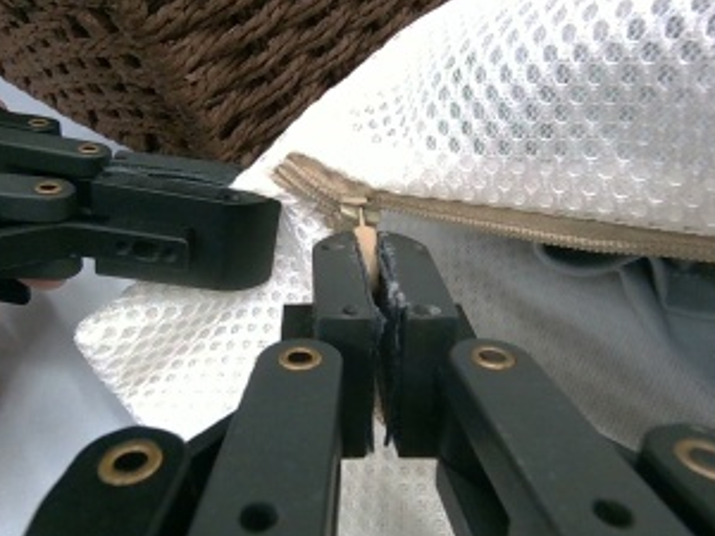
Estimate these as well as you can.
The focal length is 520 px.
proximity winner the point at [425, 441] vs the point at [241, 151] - The point at [425, 441].
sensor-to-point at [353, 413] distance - 8cm.
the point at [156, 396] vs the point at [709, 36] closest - The point at [709, 36].
